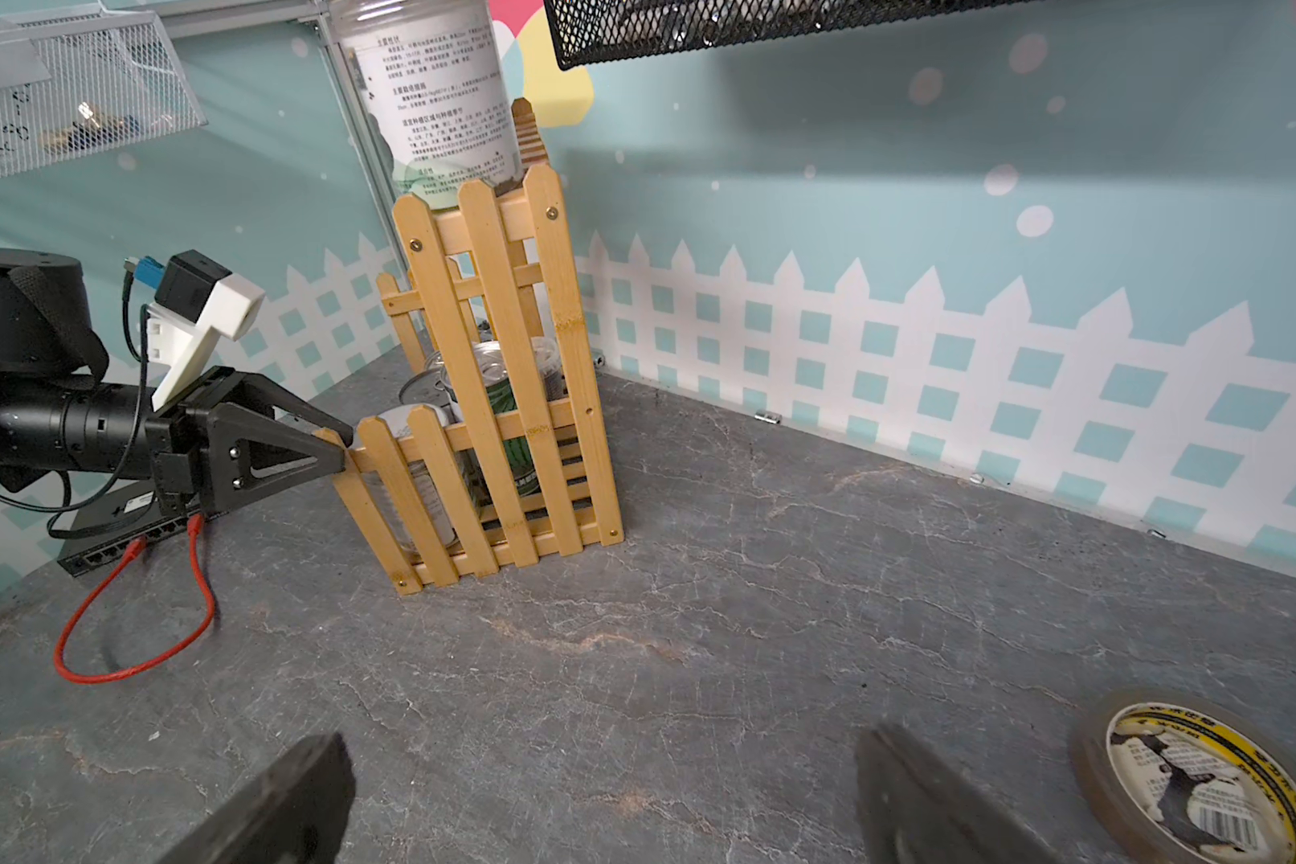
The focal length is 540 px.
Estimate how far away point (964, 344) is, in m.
0.48
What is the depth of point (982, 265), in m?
0.44
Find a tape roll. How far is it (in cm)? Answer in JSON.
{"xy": [1215, 808], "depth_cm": 28.3}
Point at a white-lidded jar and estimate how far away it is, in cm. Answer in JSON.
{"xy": [422, 51], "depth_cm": 28.8}
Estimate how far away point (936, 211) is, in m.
0.44
